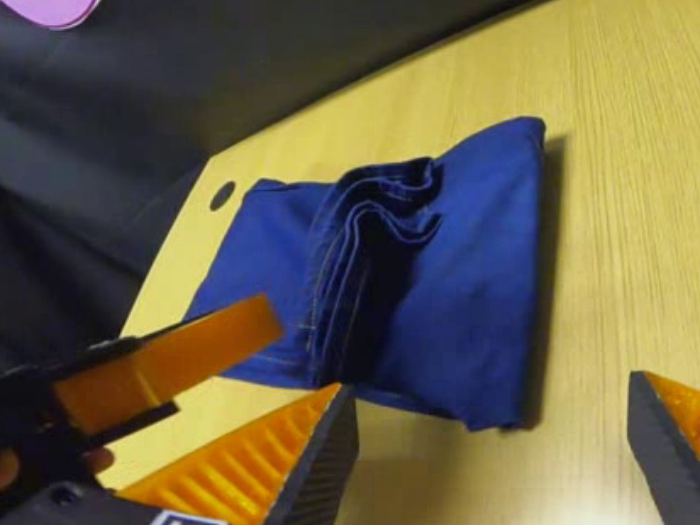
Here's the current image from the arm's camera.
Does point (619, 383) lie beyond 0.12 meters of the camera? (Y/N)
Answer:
Y.
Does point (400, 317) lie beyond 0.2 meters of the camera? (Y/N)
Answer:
Y.
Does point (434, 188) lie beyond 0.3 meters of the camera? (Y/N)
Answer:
Y.
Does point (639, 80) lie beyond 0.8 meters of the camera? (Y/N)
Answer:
N.
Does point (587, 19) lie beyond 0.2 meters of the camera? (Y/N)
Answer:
Y.
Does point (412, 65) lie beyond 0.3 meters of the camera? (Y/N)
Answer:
Y.
